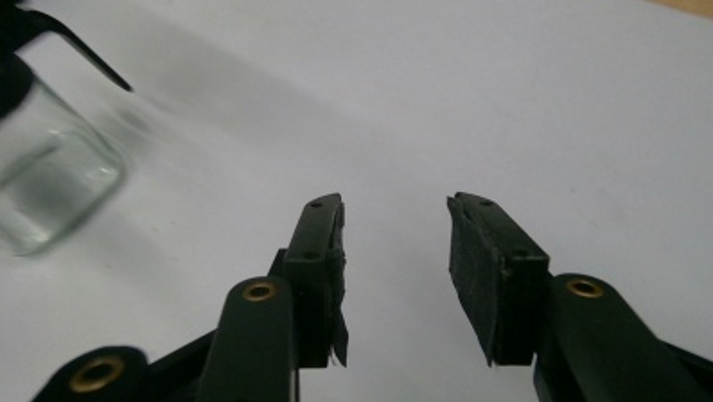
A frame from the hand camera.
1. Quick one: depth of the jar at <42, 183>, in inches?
Around 7.3 in
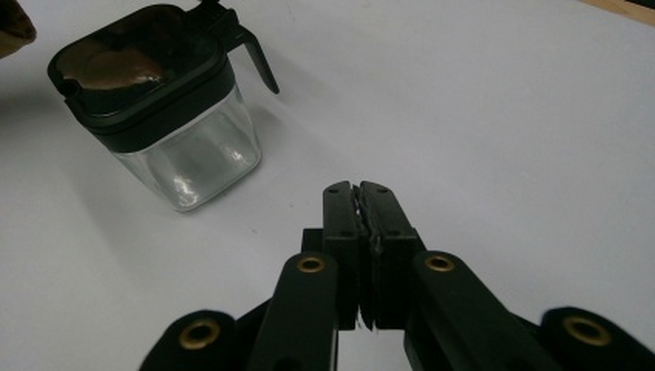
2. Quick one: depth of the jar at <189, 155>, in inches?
Around 6.9 in
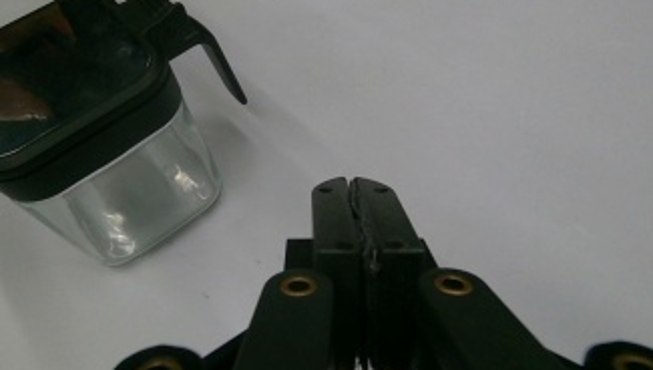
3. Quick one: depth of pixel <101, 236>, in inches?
Around 7.0 in
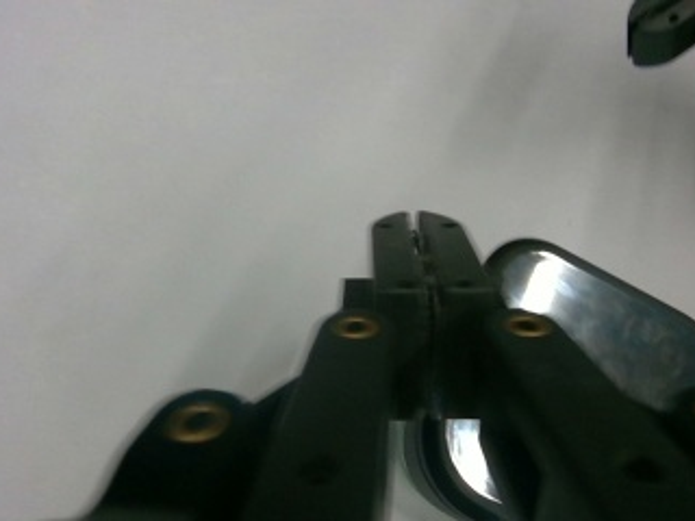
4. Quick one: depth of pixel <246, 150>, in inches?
Around 9.0 in
